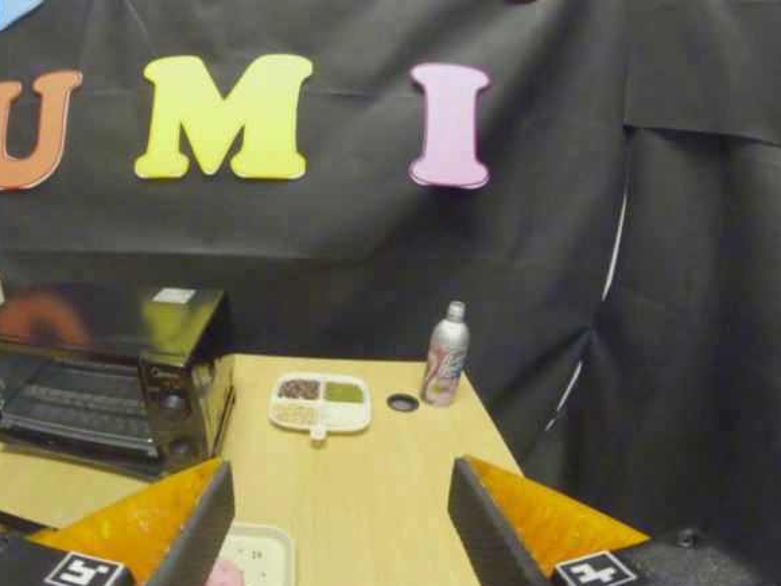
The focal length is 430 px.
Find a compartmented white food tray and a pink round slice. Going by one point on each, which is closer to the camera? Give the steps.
Compartmented white food tray: pixel (310, 414), depth ≈ 61.6 cm
Pink round slice: pixel (226, 582), depth ≈ 32.6 cm
Depths: 32.6 < 61.6
Closer to the camera: pink round slice
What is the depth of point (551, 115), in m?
0.727
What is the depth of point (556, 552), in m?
0.076
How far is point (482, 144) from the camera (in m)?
0.742
